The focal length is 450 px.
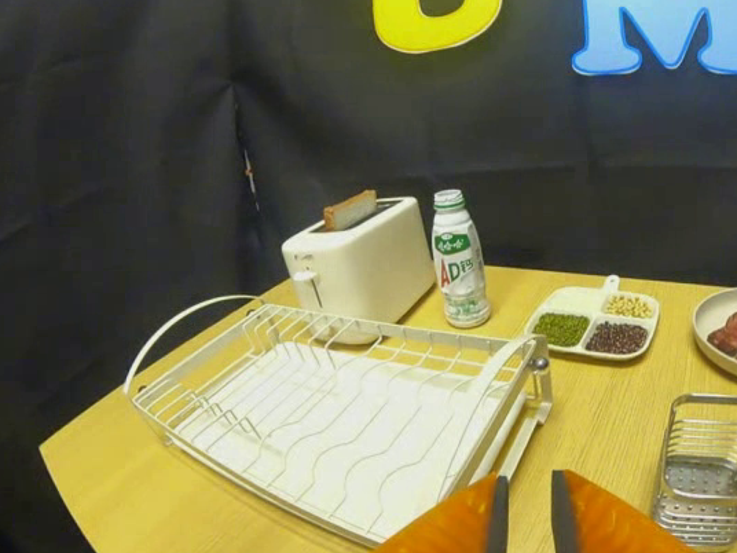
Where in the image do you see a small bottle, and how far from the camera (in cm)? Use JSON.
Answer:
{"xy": [459, 259], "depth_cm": 54.5}

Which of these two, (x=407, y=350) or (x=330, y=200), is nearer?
(x=407, y=350)

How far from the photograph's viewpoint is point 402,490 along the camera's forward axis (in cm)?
32.6

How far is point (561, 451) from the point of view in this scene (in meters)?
0.328

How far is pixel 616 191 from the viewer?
0.630 m

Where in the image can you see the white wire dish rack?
(336, 417)

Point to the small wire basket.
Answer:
[717,471]

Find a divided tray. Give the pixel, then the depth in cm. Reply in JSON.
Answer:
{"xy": [593, 322], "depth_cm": 49.4}

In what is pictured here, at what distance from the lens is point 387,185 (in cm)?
88.6

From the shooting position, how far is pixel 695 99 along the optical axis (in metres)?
0.491

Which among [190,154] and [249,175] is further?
[249,175]

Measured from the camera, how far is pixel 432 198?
0.841 metres

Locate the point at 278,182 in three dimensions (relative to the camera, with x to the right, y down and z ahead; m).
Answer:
(-0.228, -0.252, 1.054)

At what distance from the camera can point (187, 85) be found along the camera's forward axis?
36.52 inches

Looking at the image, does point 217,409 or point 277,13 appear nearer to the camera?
point 217,409

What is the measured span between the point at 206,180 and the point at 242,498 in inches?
34.82

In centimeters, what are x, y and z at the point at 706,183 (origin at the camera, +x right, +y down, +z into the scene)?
(49.4, -17.7, 53.0)

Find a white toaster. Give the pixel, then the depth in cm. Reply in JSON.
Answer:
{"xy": [358, 263], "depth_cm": 55.1}

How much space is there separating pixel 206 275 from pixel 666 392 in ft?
3.360

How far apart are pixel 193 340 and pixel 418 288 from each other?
40.2 cm

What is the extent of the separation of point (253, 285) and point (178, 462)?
790 mm

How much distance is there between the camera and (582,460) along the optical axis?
0.311m
